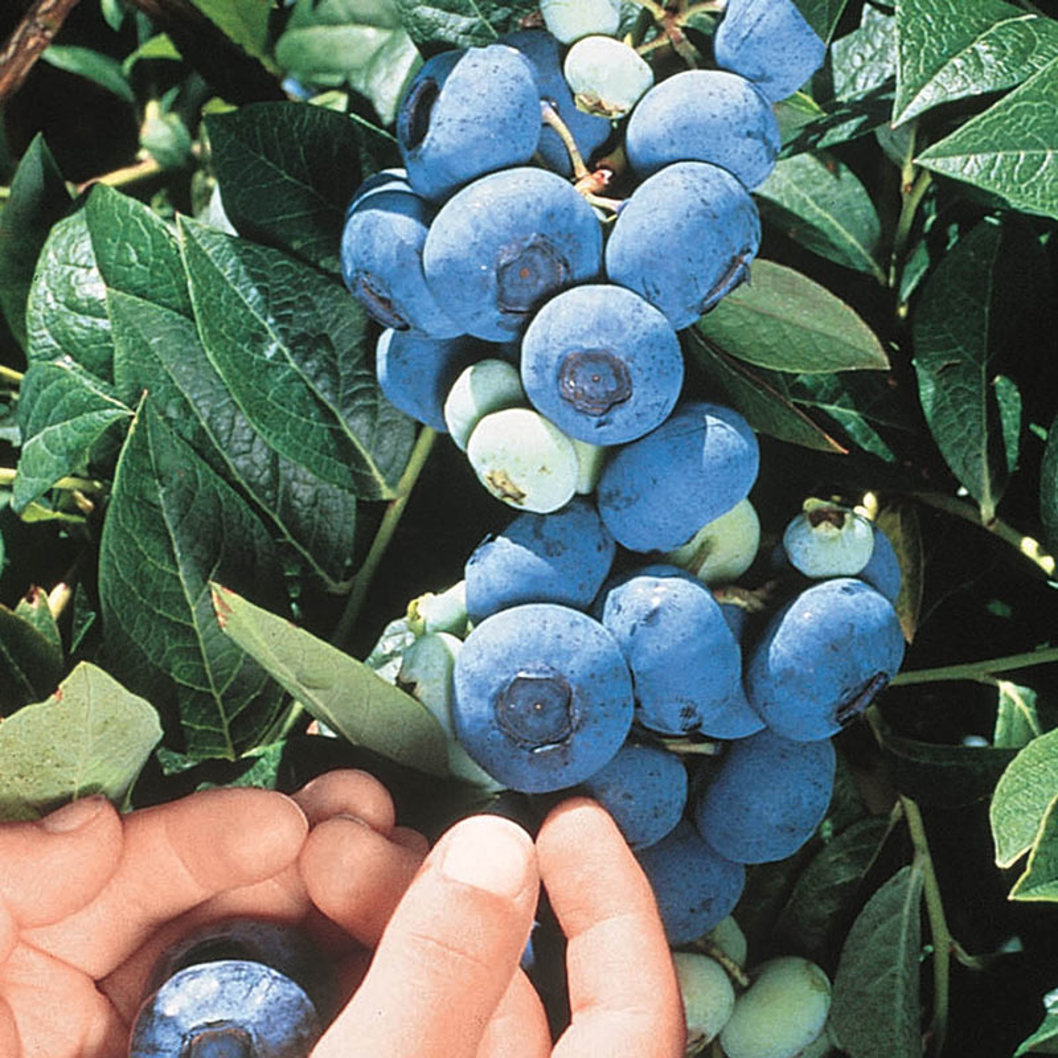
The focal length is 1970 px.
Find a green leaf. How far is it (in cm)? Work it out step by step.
Pixel: (173, 591)
Opposite edges: (144, 401), (218, 755)
Apparent span = √((218 - 144)² + (755 - 401)²) = 362 px
Real span ≈ 4.8 cm
Distance = focal length × real span / apparent span = 1970 × 4.8 / 362 = 26.1 cm
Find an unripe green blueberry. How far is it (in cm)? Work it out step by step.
Pixel: (524, 460)
Opposite edges: (478, 423), (571, 497)
Apparent span = √((571 - 478)² + (497 - 423)²) = 119 px
Real span ≈ 1.4 cm
Distance = focal length × real span / apparent span = 1970 × 1.4 / 119 = 23.2 cm
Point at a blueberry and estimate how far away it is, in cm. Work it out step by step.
Pixel: (541, 696)
Opposite edges: (528, 603), (554, 788)
Apparent span = √((554 - 528)² + (788 - 603)²) = 187 px
Real span ≈ 2.1 cm
Distance = focal length × real span / apparent span = 1970 × 2.1 / 187 = 22.1 cm
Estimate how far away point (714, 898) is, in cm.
24.9
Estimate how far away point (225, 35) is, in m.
0.309
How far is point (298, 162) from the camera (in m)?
0.266
